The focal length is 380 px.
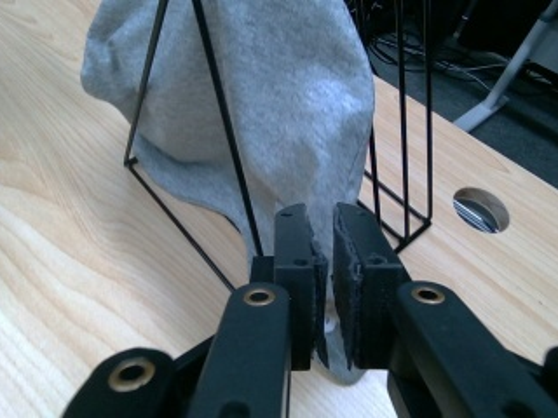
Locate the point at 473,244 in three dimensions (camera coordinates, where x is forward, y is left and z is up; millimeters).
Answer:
(298, -156, -29)

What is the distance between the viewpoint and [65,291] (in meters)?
0.23

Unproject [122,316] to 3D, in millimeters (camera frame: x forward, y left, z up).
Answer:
(230, 94, -65)

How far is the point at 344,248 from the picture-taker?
8.9 centimetres

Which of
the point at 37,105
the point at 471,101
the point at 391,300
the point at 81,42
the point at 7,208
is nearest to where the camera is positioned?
the point at 391,300

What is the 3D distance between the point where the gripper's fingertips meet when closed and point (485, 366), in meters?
0.06

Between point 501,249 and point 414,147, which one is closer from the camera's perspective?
point 501,249

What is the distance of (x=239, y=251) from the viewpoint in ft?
0.87

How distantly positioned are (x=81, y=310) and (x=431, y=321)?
8.86 inches

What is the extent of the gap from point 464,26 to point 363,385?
194.9cm

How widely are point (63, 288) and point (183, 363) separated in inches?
8.29

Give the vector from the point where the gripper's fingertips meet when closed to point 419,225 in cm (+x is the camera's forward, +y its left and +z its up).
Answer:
(19.2, -10.2, -0.7)

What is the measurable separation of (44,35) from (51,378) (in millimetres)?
352

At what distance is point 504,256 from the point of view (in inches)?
11.62

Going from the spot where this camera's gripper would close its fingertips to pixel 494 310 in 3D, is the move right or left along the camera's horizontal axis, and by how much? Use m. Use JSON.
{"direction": "right", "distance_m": 0.142}

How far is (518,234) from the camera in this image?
31.0cm

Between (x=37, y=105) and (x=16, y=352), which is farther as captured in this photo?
(x=37, y=105)

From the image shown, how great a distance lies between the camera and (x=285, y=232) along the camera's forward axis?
92mm

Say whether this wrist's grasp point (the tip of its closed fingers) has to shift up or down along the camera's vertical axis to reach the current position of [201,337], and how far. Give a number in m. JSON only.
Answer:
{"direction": "down", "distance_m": 0.070}

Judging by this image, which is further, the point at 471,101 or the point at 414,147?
the point at 471,101

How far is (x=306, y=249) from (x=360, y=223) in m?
0.02

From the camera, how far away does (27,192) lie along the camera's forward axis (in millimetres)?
278

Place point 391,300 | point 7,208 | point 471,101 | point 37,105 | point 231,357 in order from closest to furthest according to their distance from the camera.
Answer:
point 231,357 → point 391,300 → point 7,208 → point 37,105 → point 471,101

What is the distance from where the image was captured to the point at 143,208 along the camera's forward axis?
0.28 metres

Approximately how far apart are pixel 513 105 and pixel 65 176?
1.76 meters

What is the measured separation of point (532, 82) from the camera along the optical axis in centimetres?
168.3

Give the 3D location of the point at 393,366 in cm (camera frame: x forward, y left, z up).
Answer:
(7.5, -2.3, -3.2)
